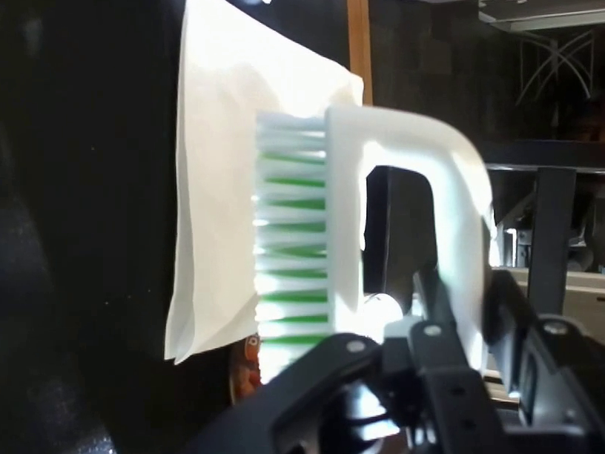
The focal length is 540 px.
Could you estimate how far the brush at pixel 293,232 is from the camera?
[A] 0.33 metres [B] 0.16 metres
B
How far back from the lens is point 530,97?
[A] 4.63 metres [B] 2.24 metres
A
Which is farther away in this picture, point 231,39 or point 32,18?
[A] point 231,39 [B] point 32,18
A
